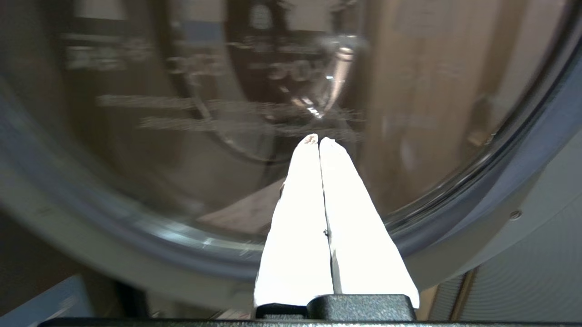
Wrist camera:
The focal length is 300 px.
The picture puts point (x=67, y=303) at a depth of 39 centimeters.
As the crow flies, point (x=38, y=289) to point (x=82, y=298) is 7 centimeters.
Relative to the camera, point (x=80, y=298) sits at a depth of 41 centimeters.
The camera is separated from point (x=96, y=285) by 44 centimeters.
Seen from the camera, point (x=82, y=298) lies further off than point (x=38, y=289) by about 6 centimeters.
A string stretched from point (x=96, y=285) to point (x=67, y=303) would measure 4 centimeters.
